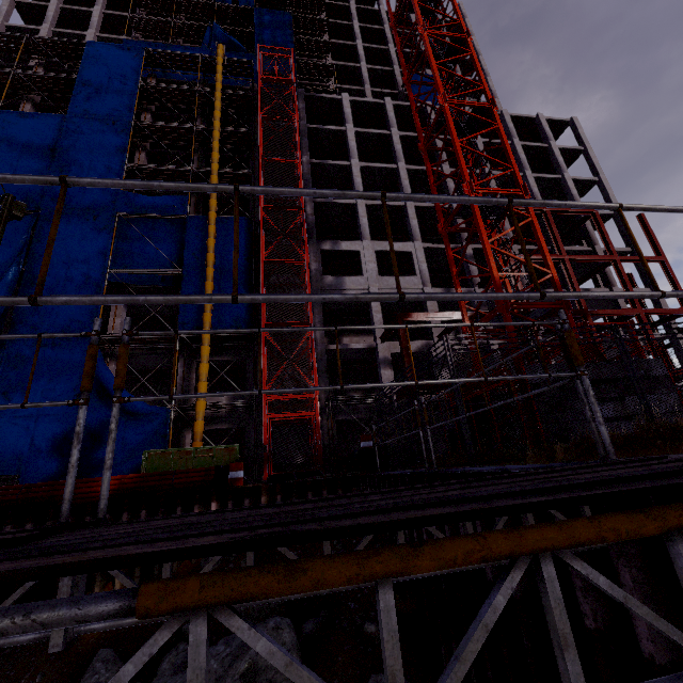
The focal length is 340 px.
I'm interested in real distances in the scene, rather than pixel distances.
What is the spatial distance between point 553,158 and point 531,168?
2958 millimetres

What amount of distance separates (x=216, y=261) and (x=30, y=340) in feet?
32.9

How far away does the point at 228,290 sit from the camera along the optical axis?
787 inches

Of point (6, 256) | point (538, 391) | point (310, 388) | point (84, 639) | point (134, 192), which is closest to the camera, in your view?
point (310, 388)

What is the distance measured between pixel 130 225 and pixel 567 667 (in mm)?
25536

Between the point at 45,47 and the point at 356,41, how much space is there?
3145cm

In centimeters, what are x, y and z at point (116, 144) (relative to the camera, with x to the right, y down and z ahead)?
(-1481, -1298, 2252)

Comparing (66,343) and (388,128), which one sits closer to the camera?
(66,343)

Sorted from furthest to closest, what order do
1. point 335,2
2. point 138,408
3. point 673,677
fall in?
point 335,2, point 138,408, point 673,677

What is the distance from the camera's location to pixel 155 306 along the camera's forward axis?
74.5 ft

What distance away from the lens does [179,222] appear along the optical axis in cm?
2158

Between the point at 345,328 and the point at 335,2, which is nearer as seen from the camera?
the point at 345,328

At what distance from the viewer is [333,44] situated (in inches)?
1601

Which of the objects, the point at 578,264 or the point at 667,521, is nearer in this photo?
the point at 667,521

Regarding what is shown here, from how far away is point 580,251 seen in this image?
2886 cm

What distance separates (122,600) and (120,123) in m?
30.8

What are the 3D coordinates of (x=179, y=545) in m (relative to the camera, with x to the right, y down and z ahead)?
(-0.48, 0.60, 1.01)

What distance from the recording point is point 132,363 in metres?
20.9

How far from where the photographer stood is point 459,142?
14.1m

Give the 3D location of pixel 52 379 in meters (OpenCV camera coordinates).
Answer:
(-14.19, 1.86, 16.78)

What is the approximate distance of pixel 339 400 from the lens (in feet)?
65.8

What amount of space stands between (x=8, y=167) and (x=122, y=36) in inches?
996

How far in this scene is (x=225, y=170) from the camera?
76.3 ft
